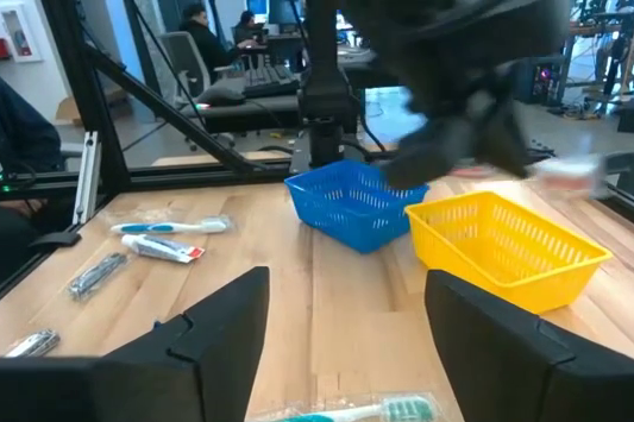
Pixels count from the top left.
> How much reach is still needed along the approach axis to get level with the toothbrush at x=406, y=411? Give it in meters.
0.09 m more.
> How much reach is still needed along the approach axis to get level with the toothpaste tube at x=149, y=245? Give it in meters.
0.32 m more.
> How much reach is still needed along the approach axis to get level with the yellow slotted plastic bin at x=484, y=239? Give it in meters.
0.30 m more.
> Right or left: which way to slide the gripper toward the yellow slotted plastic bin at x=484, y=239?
For the yellow slotted plastic bin at x=484, y=239, it's right.
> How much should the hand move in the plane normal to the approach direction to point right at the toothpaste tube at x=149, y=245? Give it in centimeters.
The in-plane displacement from the gripper axis to the toothpaste tube at x=149, y=245 amounts to 21 cm left and 14 cm down.
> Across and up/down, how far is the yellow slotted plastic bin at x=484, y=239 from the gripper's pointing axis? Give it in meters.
The sideways and vertical offset from the gripper's axis to the yellow slotted plastic bin at x=484, y=239 is 0.18 m right and 0.12 m down.
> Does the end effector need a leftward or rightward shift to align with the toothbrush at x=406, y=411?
right
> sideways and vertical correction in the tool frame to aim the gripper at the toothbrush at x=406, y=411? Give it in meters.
In the end effector's frame, pointing the fingers straight at the toothbrush at x=406, y=411 calls for a shift of 0.05 m right and 0.15 m down.
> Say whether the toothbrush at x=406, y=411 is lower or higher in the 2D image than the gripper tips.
In the 2D image, the toothbrush at x=406, y=411 appears lower than the gripper tips.
